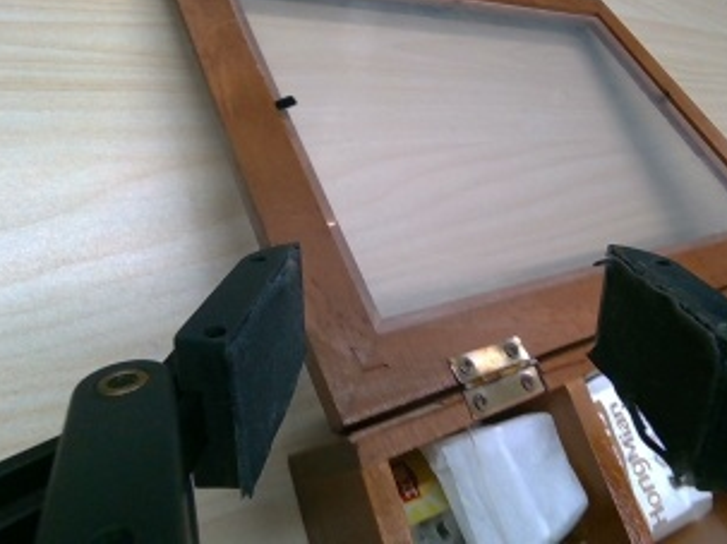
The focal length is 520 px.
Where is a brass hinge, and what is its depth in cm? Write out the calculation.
Position in the image: (497, 370)
Endpoints: (487, 348), (510, 404)
Apparent span = sqrt((510 - 487)^2 + (404 - 348)^2) = 61 px
True span ≈ 1.5 cm
Depth = focal length * true span / apparent span = 520 * 1.5 / 61 = 12.8 cm
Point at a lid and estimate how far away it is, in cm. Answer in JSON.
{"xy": [471, 142], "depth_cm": 23.8}
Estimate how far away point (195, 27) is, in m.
0.163
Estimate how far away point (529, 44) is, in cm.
29.6
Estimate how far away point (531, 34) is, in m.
0.301
